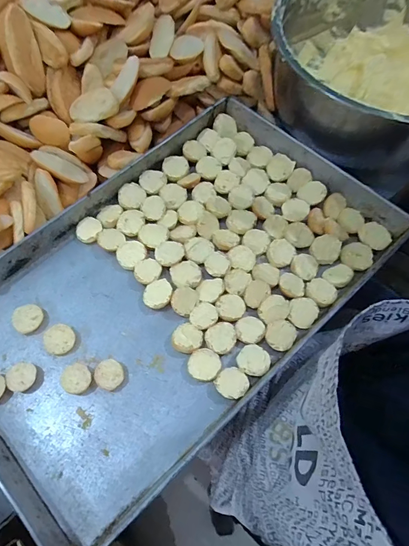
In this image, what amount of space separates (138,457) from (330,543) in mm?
238

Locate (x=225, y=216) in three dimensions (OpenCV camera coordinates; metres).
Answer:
(0.026, -0.082, 0.536)

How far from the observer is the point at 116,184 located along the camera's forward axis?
1.693ft

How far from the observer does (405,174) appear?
0.629 meters

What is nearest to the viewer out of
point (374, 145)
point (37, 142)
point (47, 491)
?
point (47, 491)

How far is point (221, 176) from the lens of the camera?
0.563 metres

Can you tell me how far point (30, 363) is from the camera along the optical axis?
0.404m

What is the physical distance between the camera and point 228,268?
500 mm

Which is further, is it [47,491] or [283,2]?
[283,2]

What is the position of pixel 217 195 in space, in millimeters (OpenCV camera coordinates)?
(13, -118, 553)

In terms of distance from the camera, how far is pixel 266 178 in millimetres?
569

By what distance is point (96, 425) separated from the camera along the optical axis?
0.384 meters

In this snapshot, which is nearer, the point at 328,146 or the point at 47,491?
the point at 47,491

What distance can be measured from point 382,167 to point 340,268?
0.200m

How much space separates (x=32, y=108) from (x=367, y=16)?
0.616 meters

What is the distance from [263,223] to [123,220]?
0.217 meters

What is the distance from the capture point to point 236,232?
0.530 m

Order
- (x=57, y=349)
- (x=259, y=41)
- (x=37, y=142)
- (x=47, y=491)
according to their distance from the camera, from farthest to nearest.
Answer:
(x=259, y=41), (x=37, y=142), (x=57, y=349), (x=47, y=491)

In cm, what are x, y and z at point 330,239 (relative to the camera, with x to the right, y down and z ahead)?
(17.5, -4.3, 52.2)

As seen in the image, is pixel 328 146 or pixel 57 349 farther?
pixel 328 146

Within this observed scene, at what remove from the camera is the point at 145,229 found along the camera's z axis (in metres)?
0.511

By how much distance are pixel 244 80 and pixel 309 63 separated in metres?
0.178

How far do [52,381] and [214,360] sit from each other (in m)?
0.221
